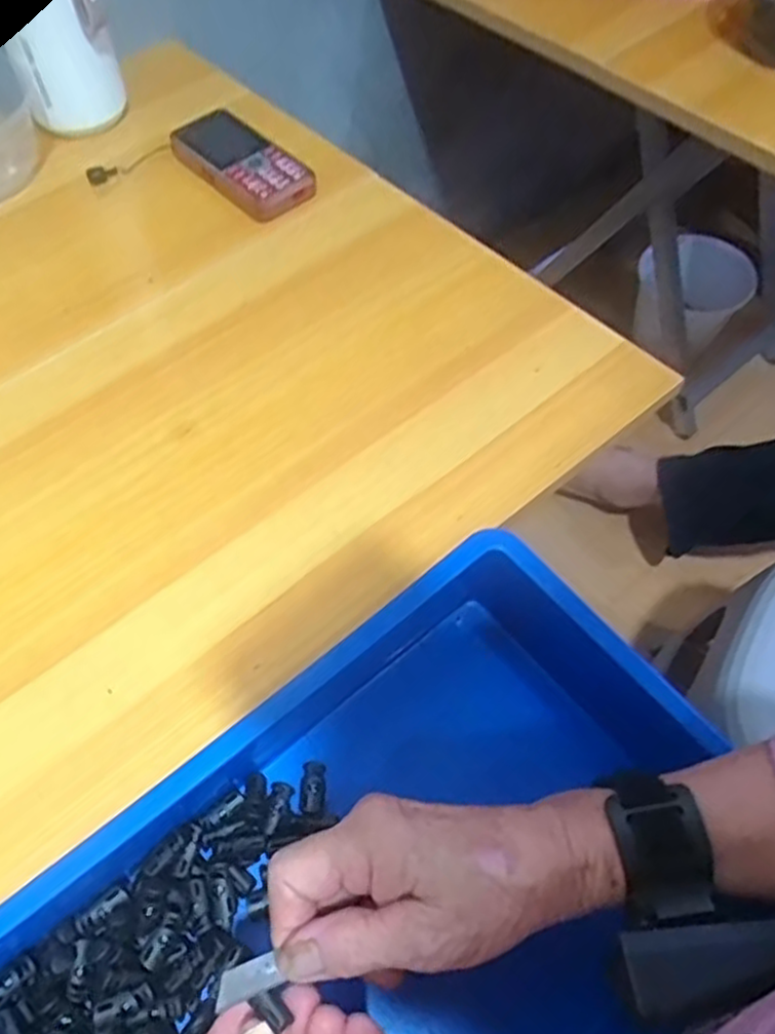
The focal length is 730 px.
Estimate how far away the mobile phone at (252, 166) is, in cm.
58.4
